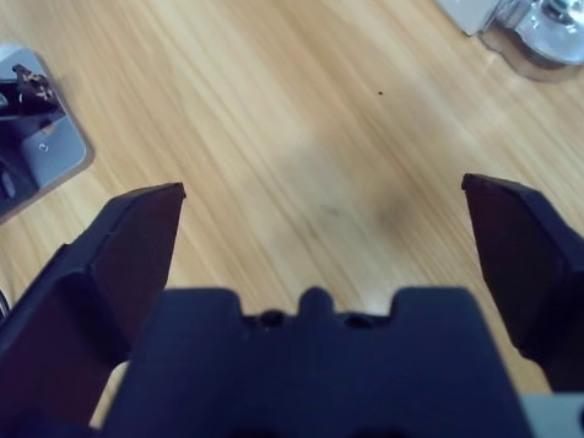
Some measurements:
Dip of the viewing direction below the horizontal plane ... 80 deg
